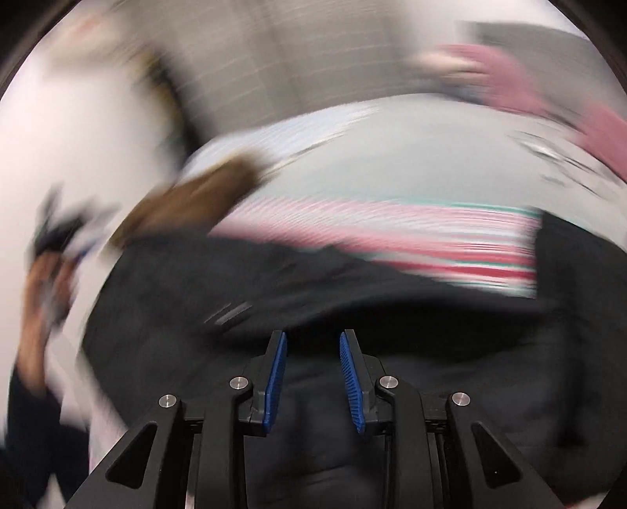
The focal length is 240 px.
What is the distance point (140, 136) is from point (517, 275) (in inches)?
100.12

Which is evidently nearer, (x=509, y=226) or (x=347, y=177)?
(x=509, y=226)

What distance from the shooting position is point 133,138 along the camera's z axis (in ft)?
4.518

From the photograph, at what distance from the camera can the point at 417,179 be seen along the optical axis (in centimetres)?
46.8

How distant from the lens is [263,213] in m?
0.522

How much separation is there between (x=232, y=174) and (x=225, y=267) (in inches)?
15.35

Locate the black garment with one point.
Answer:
(274,282)

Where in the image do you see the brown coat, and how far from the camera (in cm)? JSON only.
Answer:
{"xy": [196, 200], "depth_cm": 50.3}

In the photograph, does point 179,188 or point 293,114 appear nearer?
point 179,188

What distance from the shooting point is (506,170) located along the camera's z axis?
426mm

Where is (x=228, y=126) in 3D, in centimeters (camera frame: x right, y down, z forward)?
(-81.9, -144.5, 191.0)

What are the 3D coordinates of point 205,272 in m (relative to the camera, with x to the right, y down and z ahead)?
(-0.132, -0.005, 0.275)

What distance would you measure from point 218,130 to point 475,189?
2.316 m

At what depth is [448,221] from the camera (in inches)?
14.35

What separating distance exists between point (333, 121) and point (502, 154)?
74.7cm

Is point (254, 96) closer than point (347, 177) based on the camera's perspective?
No

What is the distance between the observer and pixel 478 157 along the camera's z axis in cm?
48.5

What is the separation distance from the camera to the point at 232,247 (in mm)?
298

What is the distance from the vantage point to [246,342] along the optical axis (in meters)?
0.212
